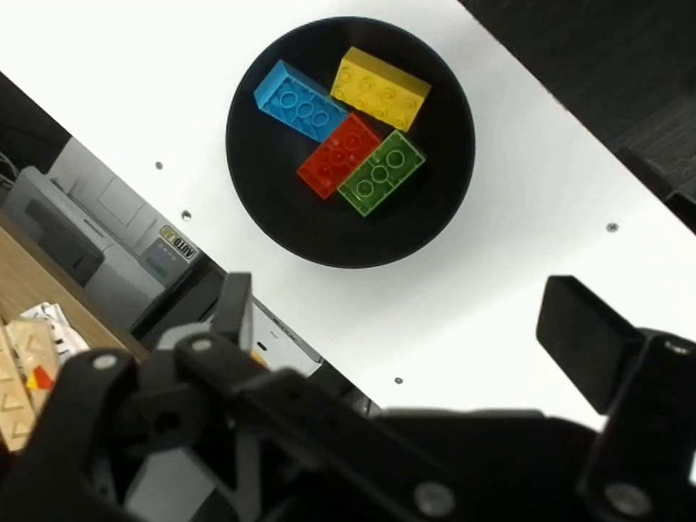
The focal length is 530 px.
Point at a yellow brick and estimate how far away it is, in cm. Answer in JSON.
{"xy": [377, 90], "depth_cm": 35.9}
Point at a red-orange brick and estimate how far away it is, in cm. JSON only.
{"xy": [341, 153], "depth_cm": 40.5}
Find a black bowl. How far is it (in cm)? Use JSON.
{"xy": [279, 217], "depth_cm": 41.2}
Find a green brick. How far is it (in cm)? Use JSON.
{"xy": [383, 172], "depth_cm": 39.2}
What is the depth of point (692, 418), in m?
0.086
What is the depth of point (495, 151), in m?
0.396
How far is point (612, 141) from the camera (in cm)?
106.8
